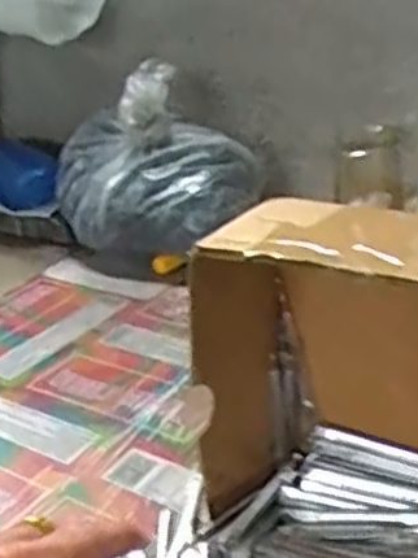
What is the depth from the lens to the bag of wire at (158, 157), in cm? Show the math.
Edges: (79, 244), (205, 126)
Actual size across the line of sight ≈ 14.2 cm
Apparent size = sqrt((205 - 79)^2 + (244 - 126)^2) = 173 px
Focal length ≈ 860 px
Depth = focal length * actual size / apparent size = 860 * 14.2 / 173 = 70.6 cm
